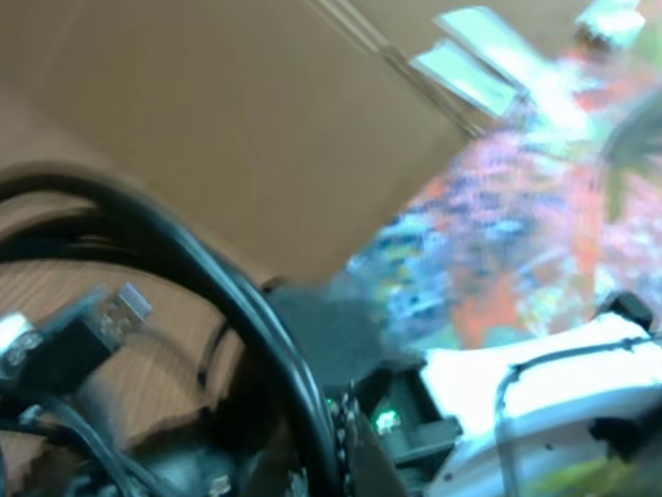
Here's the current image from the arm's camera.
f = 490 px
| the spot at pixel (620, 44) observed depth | 0.781 metres |
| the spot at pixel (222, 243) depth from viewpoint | 0.911 metres |
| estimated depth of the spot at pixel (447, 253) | 0.967 metres |
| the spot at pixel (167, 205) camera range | 0.874 metres |
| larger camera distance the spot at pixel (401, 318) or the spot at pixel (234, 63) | The spot at pixel (401, 318) |
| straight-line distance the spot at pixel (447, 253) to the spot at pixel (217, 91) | 0.514 metres |
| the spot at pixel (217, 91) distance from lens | 0.785 metres |
